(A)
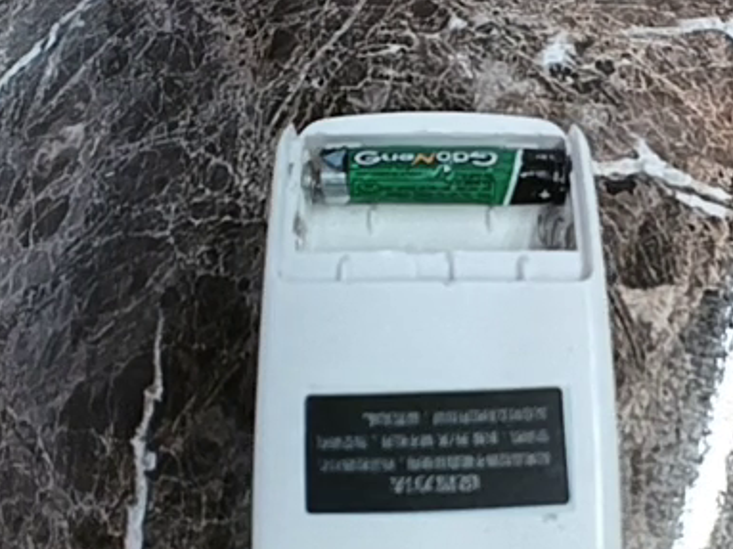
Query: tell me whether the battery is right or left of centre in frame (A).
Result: Right
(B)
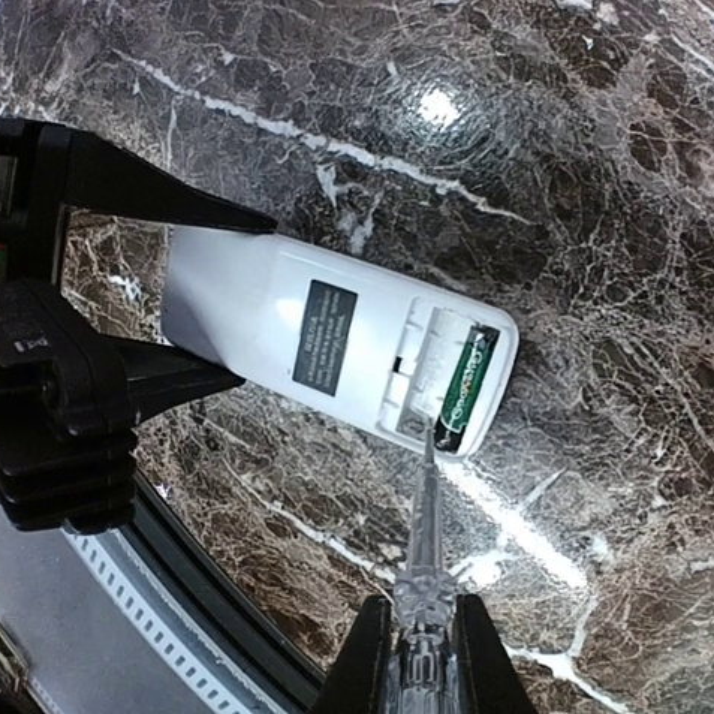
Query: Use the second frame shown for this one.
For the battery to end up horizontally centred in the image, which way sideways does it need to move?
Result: Left
